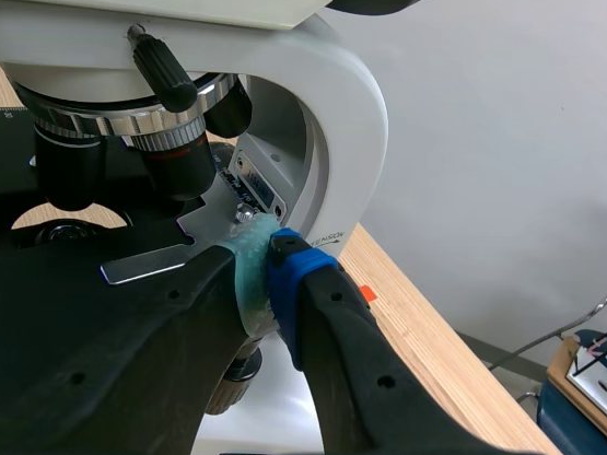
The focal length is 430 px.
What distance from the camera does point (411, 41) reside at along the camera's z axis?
2.990 ft

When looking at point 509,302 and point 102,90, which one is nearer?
point 102,90

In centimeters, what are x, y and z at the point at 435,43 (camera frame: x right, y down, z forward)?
(28.3, -39.4, 91.3)

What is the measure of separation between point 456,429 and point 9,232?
173mm

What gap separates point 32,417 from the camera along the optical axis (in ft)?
0.188

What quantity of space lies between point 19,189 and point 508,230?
4.162 ft

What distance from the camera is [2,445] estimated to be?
0.173 ft

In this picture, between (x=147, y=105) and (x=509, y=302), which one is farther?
(x=509, y=302)

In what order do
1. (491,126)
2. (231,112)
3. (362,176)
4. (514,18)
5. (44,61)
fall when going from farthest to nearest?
(491,126) → (514,18) → (362,176) → (231,112) → (44,61)

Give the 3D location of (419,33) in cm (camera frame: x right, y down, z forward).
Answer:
(24.4, -40.8, 90.0)

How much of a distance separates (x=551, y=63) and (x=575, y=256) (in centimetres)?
61.7

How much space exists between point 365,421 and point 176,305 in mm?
46

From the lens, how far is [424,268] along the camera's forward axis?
1312mm

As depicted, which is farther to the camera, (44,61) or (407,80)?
(407,80)

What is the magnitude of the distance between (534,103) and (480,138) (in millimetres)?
139

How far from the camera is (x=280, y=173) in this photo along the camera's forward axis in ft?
0.701

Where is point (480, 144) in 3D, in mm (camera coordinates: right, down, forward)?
(443, -206, 1065)

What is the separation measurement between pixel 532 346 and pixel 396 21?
1.012 m

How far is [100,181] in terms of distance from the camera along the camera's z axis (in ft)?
0.520

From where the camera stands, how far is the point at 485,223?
1210 millimetres

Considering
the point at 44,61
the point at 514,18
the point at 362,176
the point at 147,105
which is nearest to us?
the point at 44,61

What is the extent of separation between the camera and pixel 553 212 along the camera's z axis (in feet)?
3.871

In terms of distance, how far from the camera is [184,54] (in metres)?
0.112
